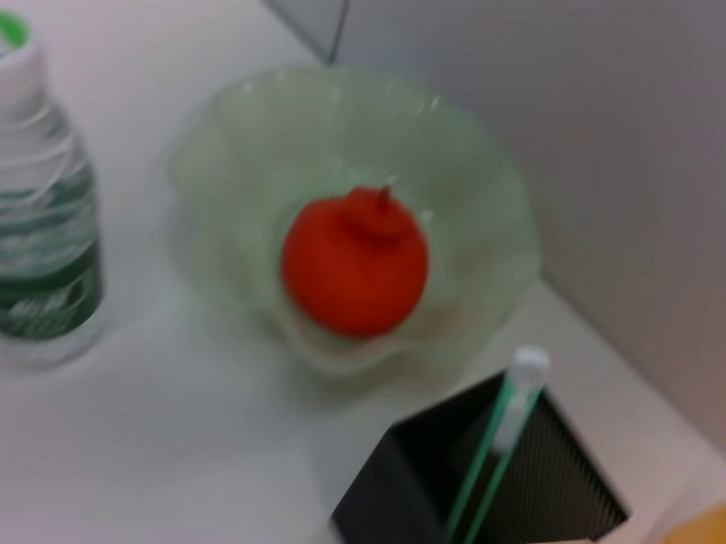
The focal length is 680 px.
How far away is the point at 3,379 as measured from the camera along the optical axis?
0.338 meters

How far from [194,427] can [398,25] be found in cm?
29.1

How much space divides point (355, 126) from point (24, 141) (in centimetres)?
24.7

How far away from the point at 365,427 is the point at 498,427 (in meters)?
0.102

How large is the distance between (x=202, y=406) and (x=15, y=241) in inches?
5.02

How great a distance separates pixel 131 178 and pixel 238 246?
0.283ft

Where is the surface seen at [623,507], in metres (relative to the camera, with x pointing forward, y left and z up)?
(0.261, -0.095, -0.088)

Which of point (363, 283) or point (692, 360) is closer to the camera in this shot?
point (363, 283)

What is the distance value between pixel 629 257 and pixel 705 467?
5.25 inches

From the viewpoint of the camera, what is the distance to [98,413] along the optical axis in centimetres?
34.0

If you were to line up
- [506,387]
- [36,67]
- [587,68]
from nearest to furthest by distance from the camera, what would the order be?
[36,67]
[506,387]
[587,68]

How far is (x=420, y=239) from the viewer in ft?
1.278

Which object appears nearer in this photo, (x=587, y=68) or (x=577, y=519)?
(x=577, y=519)

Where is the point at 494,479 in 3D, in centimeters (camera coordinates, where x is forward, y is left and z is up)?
(30.6, -5.5, -9.2)

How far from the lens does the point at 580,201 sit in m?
0.418

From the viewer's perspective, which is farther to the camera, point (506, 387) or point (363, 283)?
point (363, 283)

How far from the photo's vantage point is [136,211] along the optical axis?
414 mm

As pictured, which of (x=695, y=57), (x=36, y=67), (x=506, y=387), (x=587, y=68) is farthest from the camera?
(x=587, y=68)

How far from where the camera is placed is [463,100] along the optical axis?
450mm

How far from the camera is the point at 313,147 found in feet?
1.497

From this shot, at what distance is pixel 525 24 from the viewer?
1.285 feet

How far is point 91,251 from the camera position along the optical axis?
0.305 meters

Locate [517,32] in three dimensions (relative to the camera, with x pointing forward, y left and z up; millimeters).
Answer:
(398, -85, 139)
